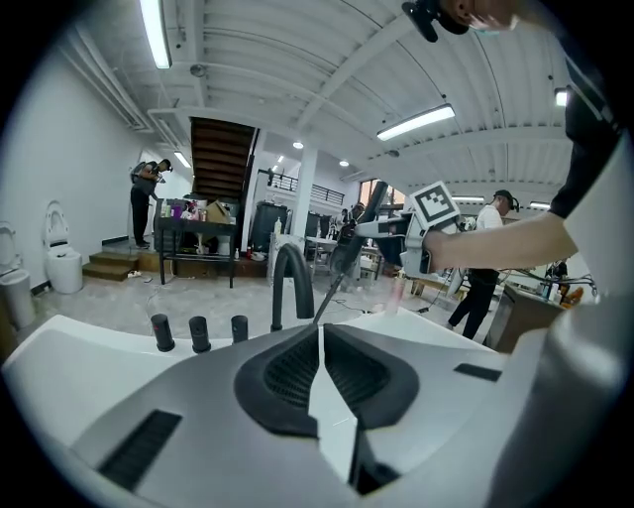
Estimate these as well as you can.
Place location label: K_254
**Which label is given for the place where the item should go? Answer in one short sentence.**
The item should go to the place labelled K_254.

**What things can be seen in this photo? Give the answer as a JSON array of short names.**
["gripper", "faucet", "black knobs", "toilets", "staircase", "table", "people", "black and white square marker", "ceiling lights"]

**closest to cam between the surface at (403,155) and the spout @ (303,288)?**
the spout @ (303,288)

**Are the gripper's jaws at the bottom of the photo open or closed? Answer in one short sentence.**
The gripper's jaws look closed, or very nearly so.

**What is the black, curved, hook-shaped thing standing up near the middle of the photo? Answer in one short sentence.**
It looks like a black faucet with a curved spout.

